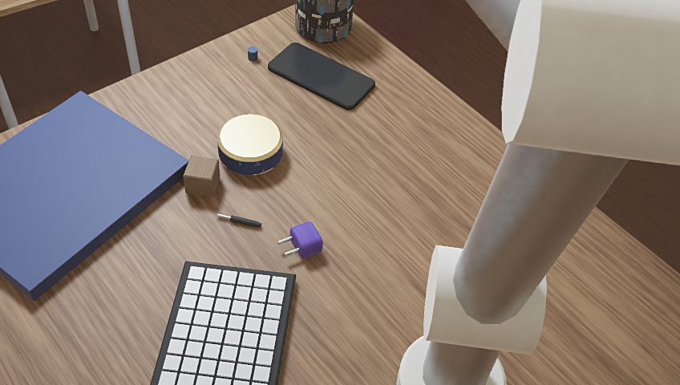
Is the charger near (304, 240) nearer than 200 cm to the camera or not?
Yes.
Please tell me the depth of the block near (201, 176) as seen from the camera.
Roughly 96.1 cm.
In this picture, how far from the camera is the can near (250, 144)?
It's roughly 100.0 cm from the lens.
Estimate how far from the lens pixel (455, 359) is.
Around 72.2 cm.
